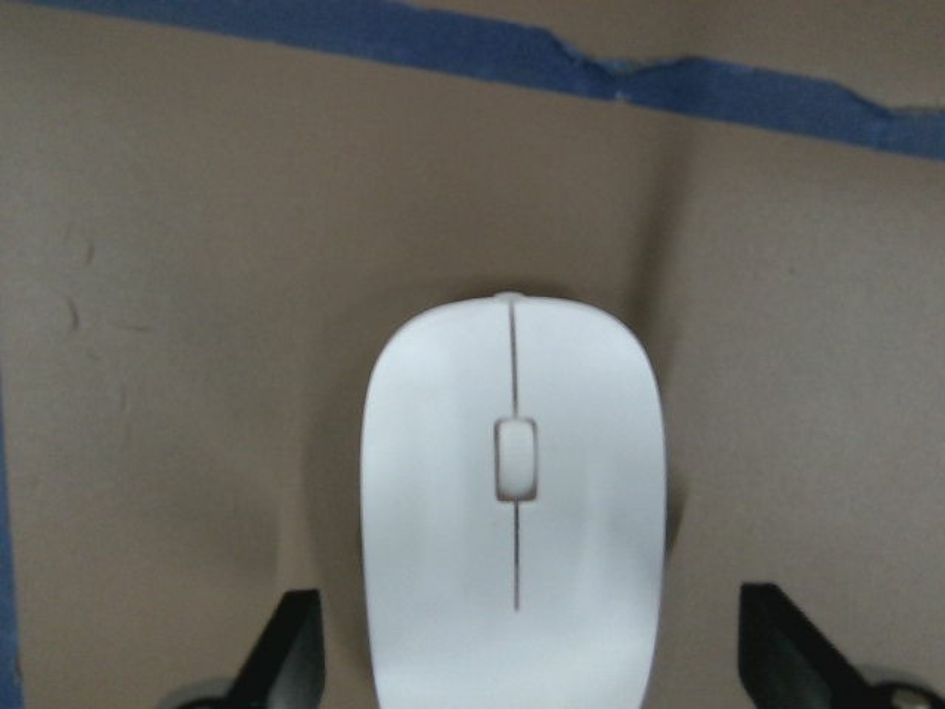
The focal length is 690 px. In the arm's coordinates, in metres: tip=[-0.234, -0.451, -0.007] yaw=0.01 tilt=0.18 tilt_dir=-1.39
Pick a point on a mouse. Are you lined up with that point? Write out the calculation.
Mouse: pixel (513, 449)
Going straight down, the gripper lands at: (526, 601)
Gap right in the picture ≈ -0.005 m
Gap up in the picture ≈ 0.048 m
Picture right, in the arm's axes = (cos(yaw), sin(yaw)) = (cos(0.01), sin(0.01)) = (1.000, 0.010)
Picture up, in the arm's axes = (-sin(yaw), cos(yaw)) = (-0.010, 1.000)
Move = gap right · picture right + gap up · picture up = -0.005 · (1.000, 0.010) + 0.048 · (-0.010, 1.000) = (-0.005, 0.048) m
New position = tip + move = (-0.234, -0.451) + (-0.005, 0.048) = (-0.239, -0.403) m
Length of the move = √((-0.005)² + 0.048²) = 0.048 m
Lined up (within 0.02 m)? 0.048 ≥ 0.02, so no
